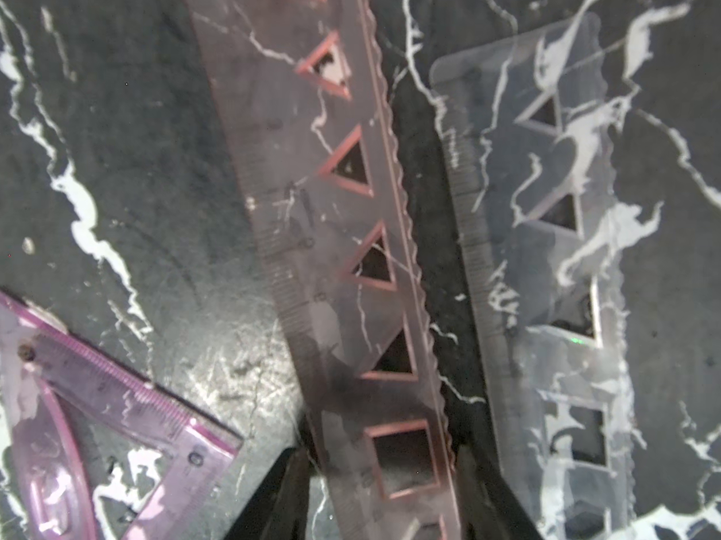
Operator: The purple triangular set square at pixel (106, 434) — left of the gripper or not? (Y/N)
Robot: Y
